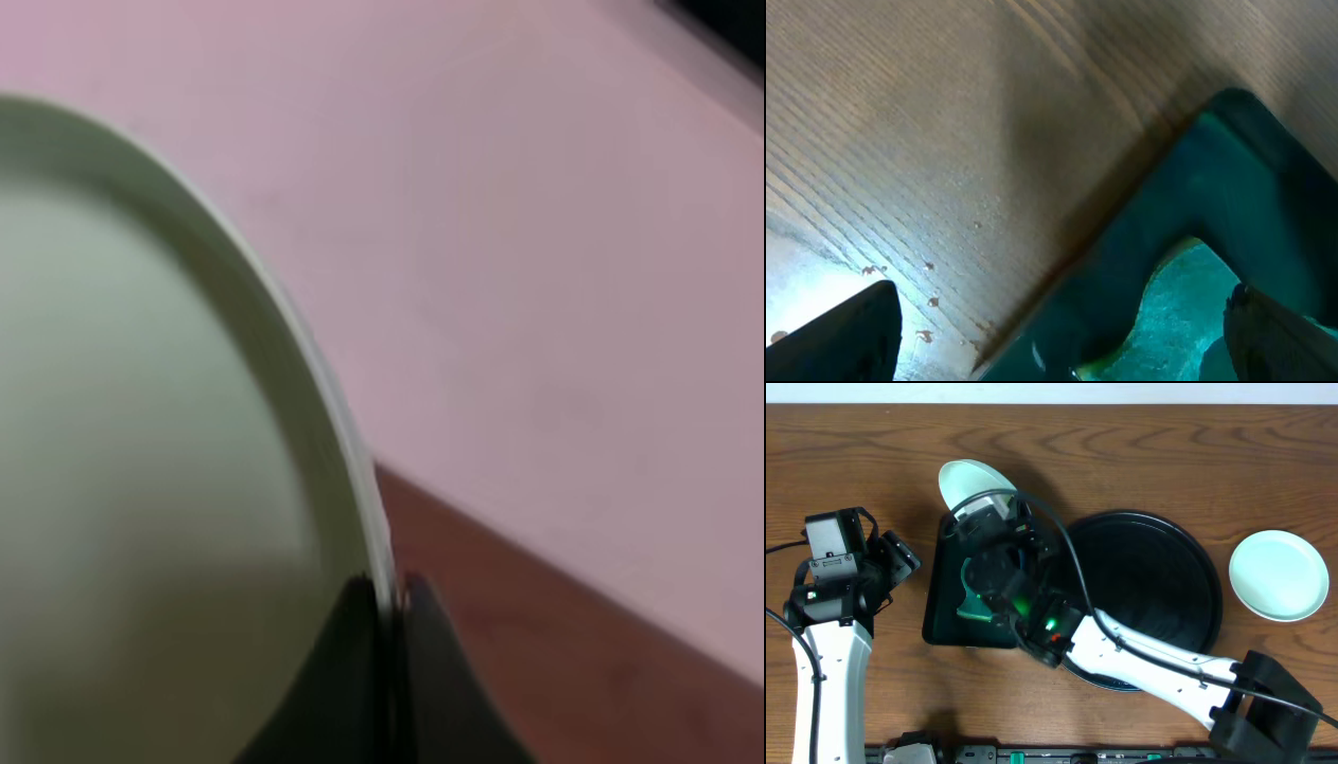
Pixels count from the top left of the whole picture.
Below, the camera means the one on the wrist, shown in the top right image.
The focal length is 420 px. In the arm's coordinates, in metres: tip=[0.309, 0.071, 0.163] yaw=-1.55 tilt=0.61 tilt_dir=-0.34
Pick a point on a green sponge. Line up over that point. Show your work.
Green sponge: at (1189, 311)
Spot straight below the gripper: (996, 239)
Offset right in the picture ≈ 0.115 m
Offset up in the picture ≈ -0.042 m
Picture right, in the arm's axes = (cos(yaw), sin(yaw)) = (cos(-1.55), sin(-1.55)) = (0.021, -1.000)
Picture up, in the arm's axes = (-sin(yaw), cos(yaw)) = (1.000, 0.021)
Move = offset right × picture right + offset up × picture up = 0.115 × (0.021, -1.000) + (-0.042) × (1.000, 0.021) = (-0.040, -0.116) m
Target = tip + move = (0.309, 0.071) + (-0.040, -0.116) = (0.269, -0.045) m
Length of the move = √((-0.040)² + (-0.116)²) = 0.123 m
Lined up already (within 0.02 m)? 0.123 ≥ 0.02, so no
